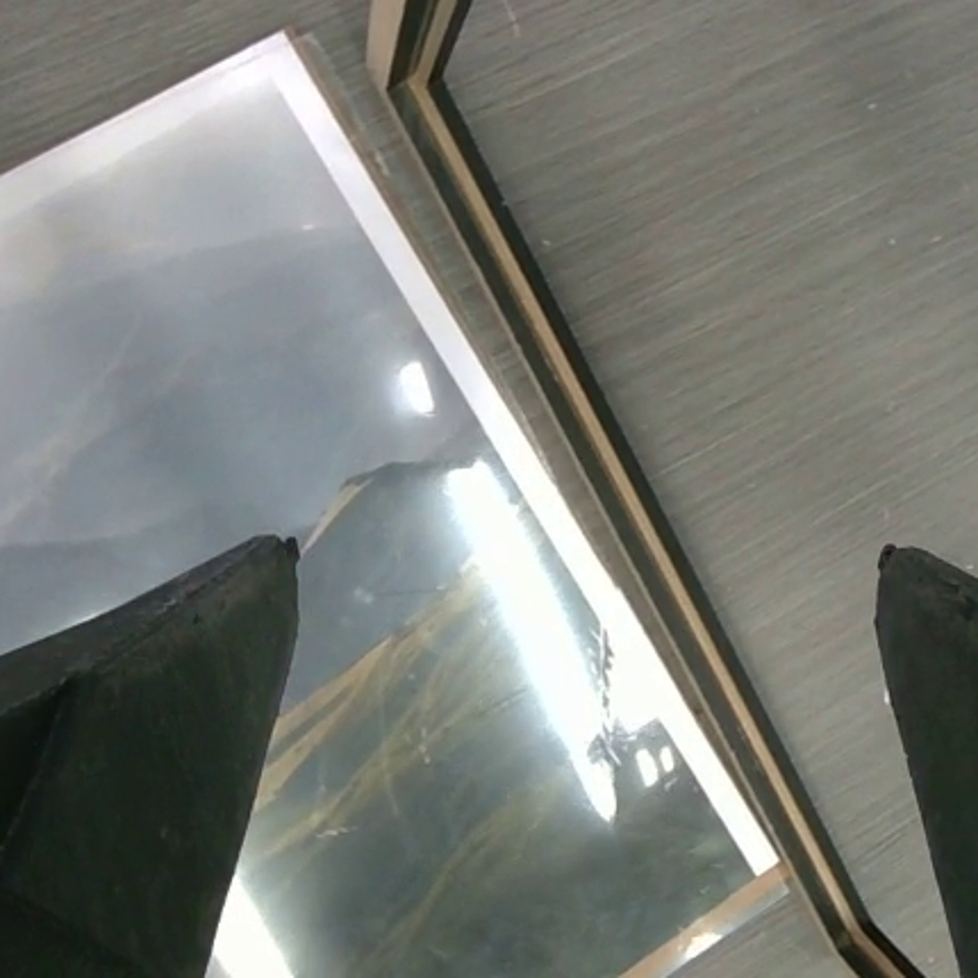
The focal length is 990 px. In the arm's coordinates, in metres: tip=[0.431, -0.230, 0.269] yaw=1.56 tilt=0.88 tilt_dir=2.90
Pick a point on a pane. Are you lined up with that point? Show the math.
Pane: at (135, 369)
Going straight down, the gripper lands at: (430, 468)
Error right in the image ≈ -0.104 m
Error up in the image ≈ 0.038 m
Image right, in the arm's axes = (cos(yaw), sin(yaw)) = (cos(1.56), sin(1.56)) = (0.011, 1.000)
Image up, in the arm's axes = (-sin(yaw), cos(yaw)) = (-1.000, 0.011)
Move = error right × image right + error up × image up = -0.104 × (0.011, 1.000) + 0.038 × (-1.000, 0.011) = (-0.039, -0.104) m
Target = tip + move = (0.431, -0.230) + (-0.039, -0.104) = (0.392, -0.334) m
Length of the move = √((-0.039)² + (-0.104)²) = 0.111 m
Lined up (within 0.02 m)? 0.111 ≥ 0.02, so no
